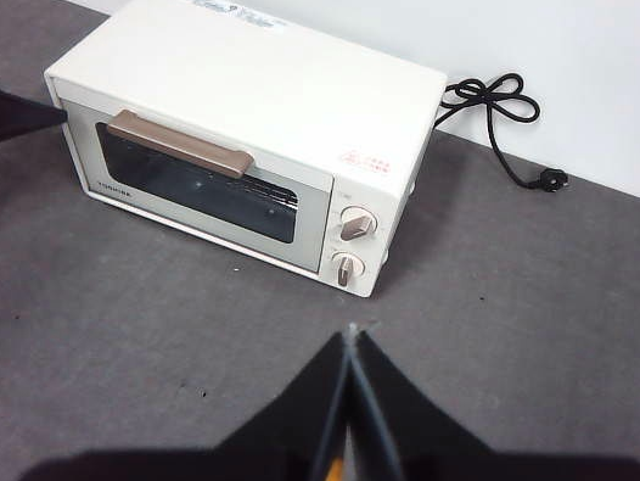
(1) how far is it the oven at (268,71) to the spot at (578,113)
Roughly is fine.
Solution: Approx. 18 inches.
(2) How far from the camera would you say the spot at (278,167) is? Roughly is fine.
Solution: Approx. 20 inches.
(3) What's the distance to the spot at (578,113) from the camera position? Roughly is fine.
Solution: Approx. 30 inches.
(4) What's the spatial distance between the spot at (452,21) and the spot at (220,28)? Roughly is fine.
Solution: Approx. 13 inches.
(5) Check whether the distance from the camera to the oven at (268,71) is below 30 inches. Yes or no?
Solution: Yes.
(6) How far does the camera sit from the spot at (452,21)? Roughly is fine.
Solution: Approx. 29 inches.
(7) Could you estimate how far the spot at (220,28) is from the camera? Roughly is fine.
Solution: Approx. 24 inches.
